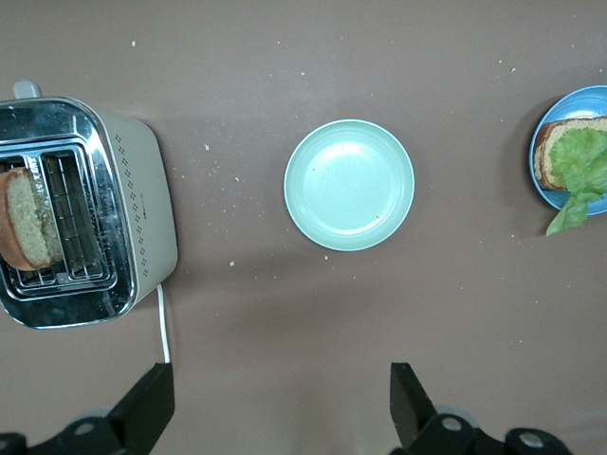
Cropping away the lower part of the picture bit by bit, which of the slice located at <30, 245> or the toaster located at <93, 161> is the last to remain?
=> The toaster
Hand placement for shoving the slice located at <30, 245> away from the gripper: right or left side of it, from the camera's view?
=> Right
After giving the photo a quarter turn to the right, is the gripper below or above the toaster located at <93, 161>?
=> Below
